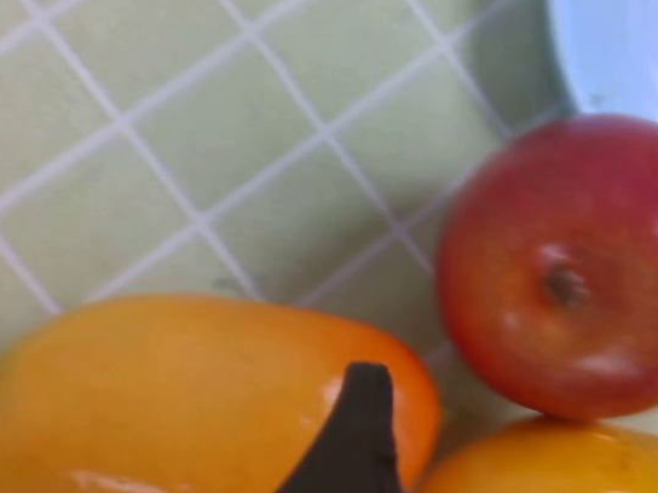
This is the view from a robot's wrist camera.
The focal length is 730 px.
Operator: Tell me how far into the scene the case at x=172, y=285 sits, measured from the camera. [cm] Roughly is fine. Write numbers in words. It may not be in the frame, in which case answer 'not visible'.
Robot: not visible
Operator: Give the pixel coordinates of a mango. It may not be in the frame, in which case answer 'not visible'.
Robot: x=173, y=415
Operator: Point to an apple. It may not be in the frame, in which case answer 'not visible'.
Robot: x=583, y=262
